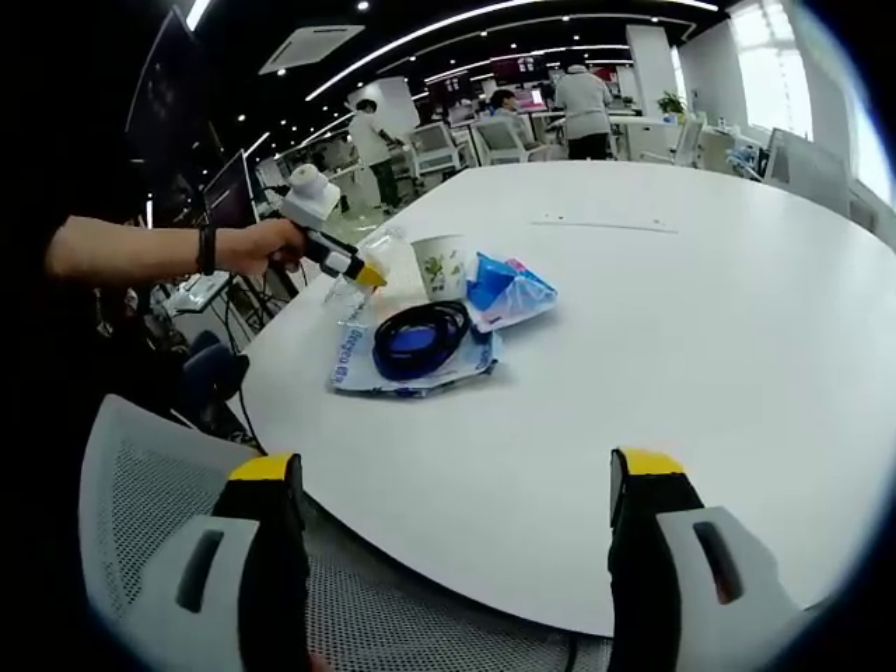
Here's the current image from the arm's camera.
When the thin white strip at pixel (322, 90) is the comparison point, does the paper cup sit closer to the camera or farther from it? closer
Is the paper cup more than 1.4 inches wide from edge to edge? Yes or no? Yes
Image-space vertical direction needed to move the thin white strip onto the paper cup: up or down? down
